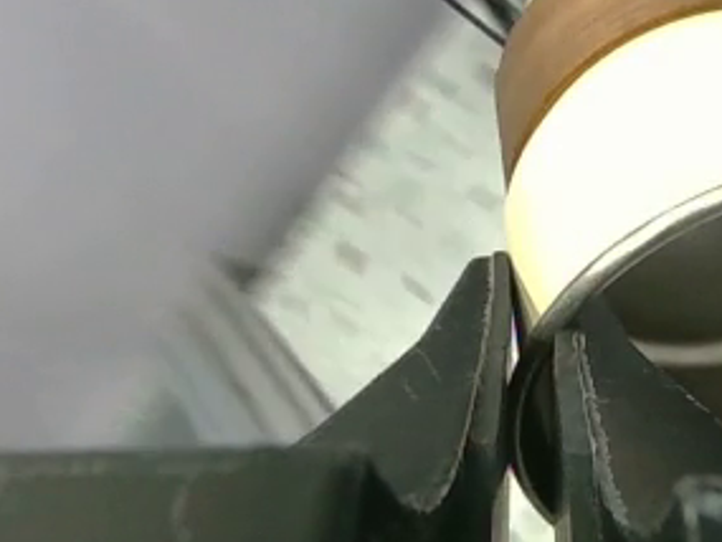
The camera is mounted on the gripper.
Operator: From the camera, how far is the spot at x=507, y=325?
Robot: 11.7 centimeters
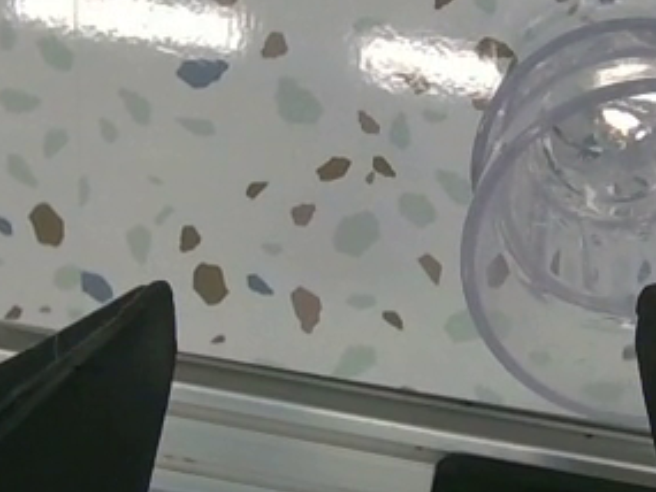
Operator: From the camera, how far is the spot at x=429, y=123?
Robot: 33.1 centimeters
